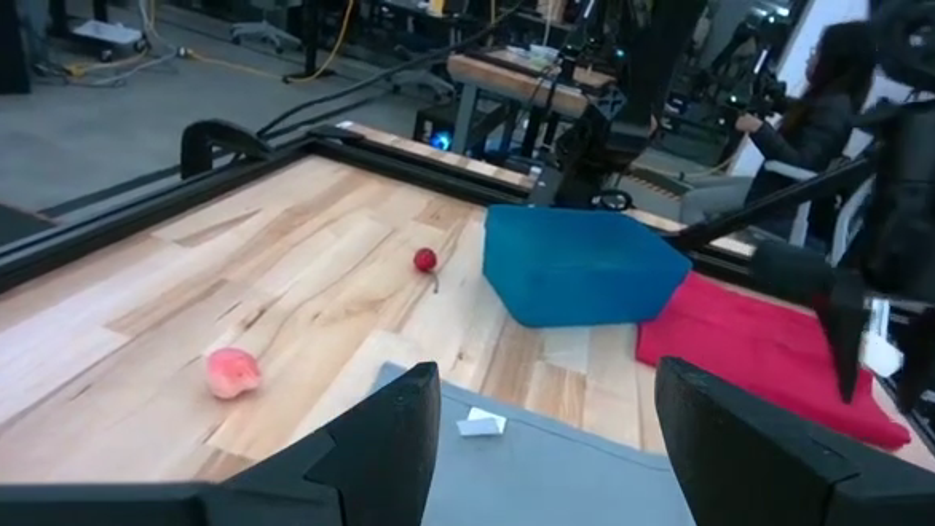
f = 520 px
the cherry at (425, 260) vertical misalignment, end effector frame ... down: 8.8 centimeters
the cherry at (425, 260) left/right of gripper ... left
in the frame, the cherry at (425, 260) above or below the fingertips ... above
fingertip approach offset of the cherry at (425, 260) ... 38.8 centimeters
